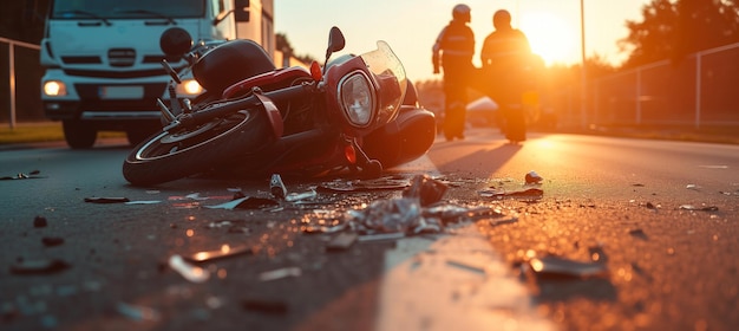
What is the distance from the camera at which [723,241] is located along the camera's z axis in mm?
3711

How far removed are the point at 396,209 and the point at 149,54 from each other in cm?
1035

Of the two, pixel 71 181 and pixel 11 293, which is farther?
pixel 71 181

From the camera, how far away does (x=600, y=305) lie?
2465 mm

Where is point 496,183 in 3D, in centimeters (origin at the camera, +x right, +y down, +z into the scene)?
(94, 14, 673)

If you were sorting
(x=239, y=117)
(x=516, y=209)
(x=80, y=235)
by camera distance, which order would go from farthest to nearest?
(x=239, y=117)
(x=516, y=209)
(x=80, y=235)

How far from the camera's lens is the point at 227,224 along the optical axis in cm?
423

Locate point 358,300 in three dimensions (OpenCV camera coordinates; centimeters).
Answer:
(-3, 38, 256)

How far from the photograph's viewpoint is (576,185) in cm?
671

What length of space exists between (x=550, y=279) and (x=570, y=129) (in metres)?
32.2

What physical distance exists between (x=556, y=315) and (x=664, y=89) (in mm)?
30976

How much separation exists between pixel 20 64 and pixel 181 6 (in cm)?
950

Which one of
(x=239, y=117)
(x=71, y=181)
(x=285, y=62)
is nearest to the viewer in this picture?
(x=239, y=117)

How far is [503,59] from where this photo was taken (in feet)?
48.9

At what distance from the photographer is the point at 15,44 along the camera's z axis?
20.8m

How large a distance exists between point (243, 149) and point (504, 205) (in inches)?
72.5

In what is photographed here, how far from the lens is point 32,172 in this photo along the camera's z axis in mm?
8781

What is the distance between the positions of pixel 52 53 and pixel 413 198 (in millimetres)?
10750

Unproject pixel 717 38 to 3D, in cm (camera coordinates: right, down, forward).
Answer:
(2013, -735, 5275)

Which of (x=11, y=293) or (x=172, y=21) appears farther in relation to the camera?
(x=172, y=21)

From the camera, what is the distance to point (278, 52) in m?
18.6

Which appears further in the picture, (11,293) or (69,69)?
(69,69)

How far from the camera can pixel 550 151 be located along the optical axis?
1282cm
